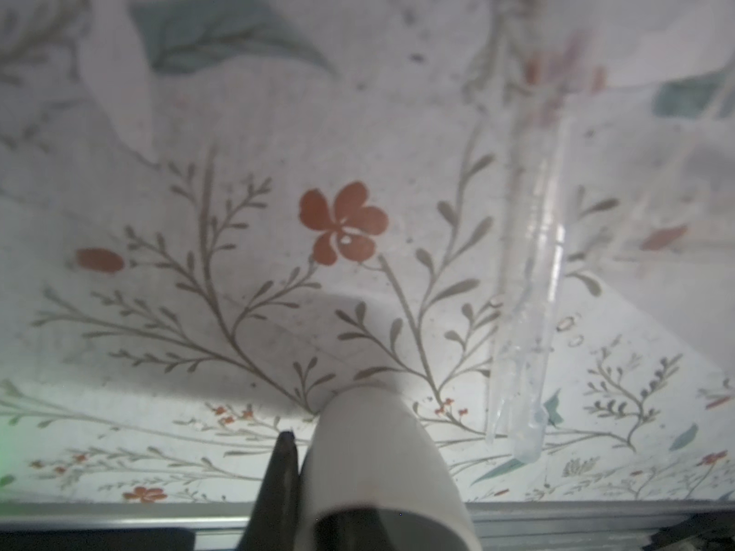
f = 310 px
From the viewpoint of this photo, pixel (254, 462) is 113 millimetres away.
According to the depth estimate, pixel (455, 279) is 84 millimetres from the camera.
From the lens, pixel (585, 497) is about 226 millimetres away.
